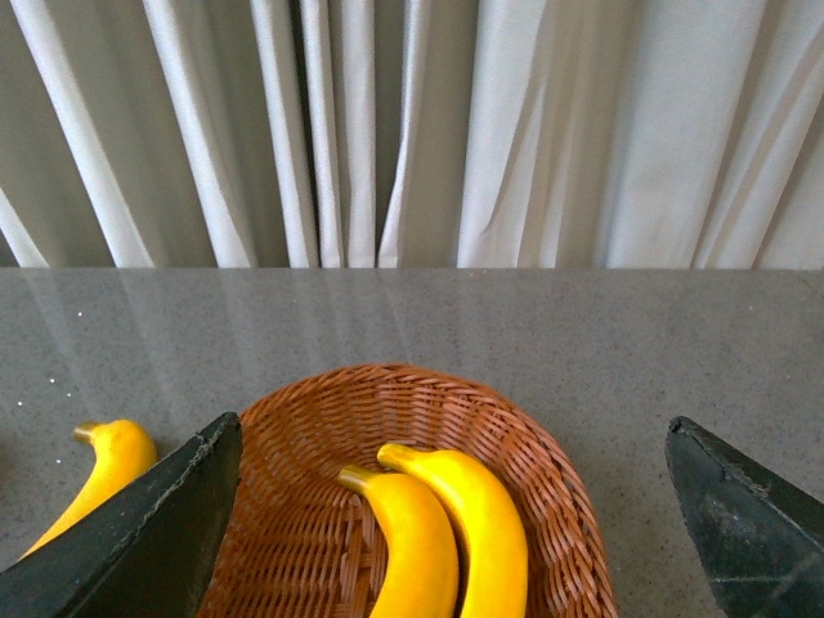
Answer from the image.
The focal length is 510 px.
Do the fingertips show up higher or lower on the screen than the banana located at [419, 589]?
The fingertips are higher in the image.

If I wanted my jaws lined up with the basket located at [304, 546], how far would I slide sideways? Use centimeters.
It comes to 7.7 cm left.

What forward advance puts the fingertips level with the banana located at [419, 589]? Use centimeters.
Estimated 7.5 cm.

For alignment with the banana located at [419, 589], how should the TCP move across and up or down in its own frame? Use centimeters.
The gripper should go 0.5 cm left and 17.4 cm down.

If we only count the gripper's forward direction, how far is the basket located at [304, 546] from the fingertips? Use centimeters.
Looks like 13.0 cm.

